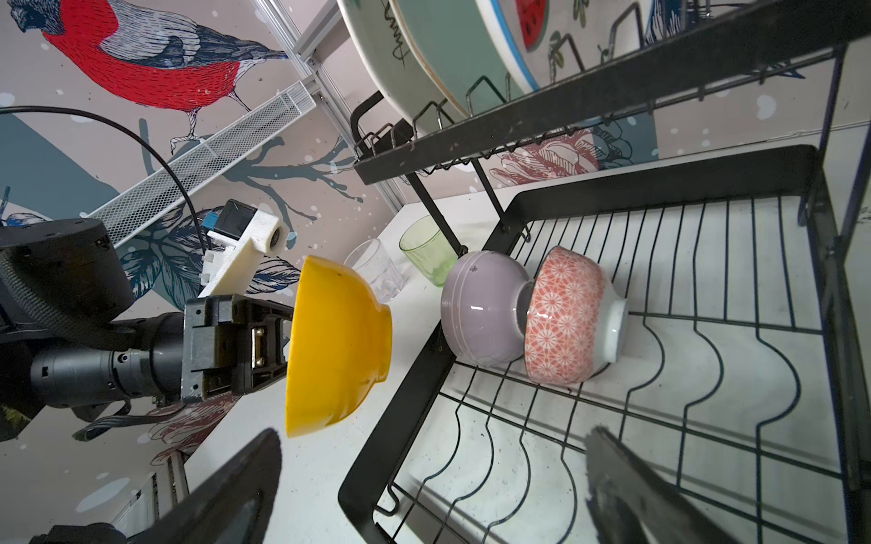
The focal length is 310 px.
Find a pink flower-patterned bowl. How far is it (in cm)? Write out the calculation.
Pixel: (576, 316)
Edge pixels: (528, 311), (623, 327)
Size in the image = √((623 - 528)² + (327 - 311)²) = 96 px
True size ≈ 7.0 cm
Depth = focal length × true size / size in the image = 310 × 7.0 / 96 = 22.6 cm
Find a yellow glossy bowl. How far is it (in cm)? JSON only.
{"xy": [343, 327], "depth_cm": 17.2}
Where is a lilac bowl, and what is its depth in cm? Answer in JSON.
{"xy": [488, 286], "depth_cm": 27.8}
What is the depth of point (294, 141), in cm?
73.0
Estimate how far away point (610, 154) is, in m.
0.515
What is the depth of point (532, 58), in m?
0.151
